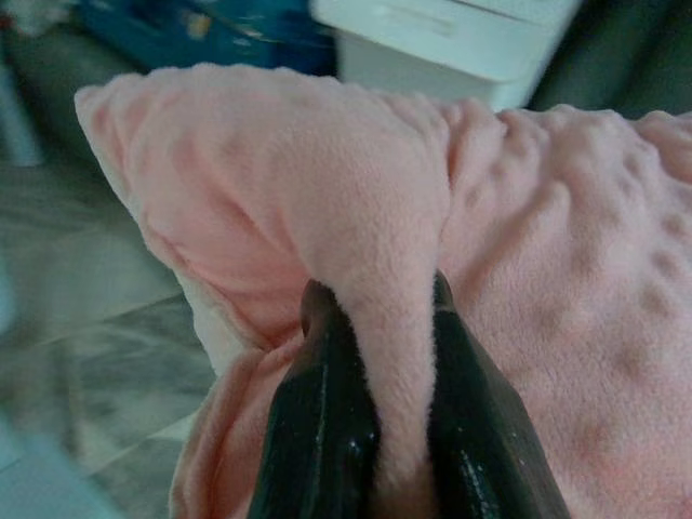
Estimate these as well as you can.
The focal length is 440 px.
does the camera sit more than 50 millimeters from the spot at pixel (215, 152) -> yes
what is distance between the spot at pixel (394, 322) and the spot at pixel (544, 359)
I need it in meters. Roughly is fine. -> Roughly 0.05 meters.
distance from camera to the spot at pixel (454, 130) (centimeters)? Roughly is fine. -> Looks like 13 centimeters.
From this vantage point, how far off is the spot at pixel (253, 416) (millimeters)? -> I'd say 91 millimeters.
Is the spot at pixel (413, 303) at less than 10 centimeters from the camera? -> yes
